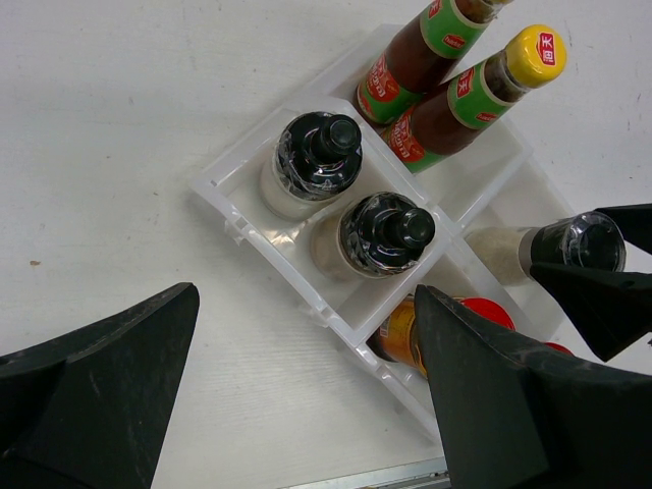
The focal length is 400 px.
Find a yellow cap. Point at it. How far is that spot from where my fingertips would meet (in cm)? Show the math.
Where the fingertips would meet: pixel (303, 293), depth ≈ 14.9 cm
Yellow cap: pixel (537, 51), depth ≈ 21.9 cm
Forward = object depth - fingertip depth = 21.9 - 14.9 = 7.0 cm
Right of the fingertips ≈ 12.7 cm
Down from the fingertips ≈ -12.6 cm
Distance = √(forward² + right² + down²) = √(7.0² + 12.7² + (-12.6)²) = 19.2 cm
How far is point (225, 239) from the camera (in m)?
0.354
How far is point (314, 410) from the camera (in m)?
0.368
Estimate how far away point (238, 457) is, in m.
0.346
